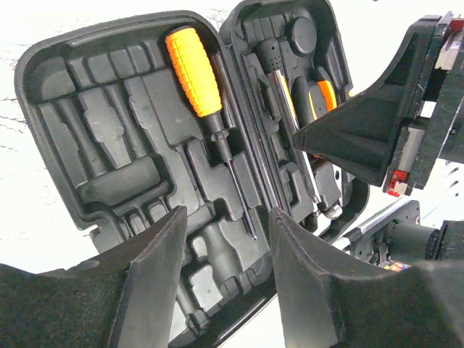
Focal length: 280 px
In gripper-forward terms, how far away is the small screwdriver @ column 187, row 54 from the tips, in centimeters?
11.5 centimeters
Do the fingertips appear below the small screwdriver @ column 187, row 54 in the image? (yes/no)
yes
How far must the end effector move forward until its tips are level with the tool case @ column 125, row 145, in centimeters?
5.5 centimeters
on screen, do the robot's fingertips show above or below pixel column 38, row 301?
above
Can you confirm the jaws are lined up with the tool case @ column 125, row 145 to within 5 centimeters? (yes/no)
no
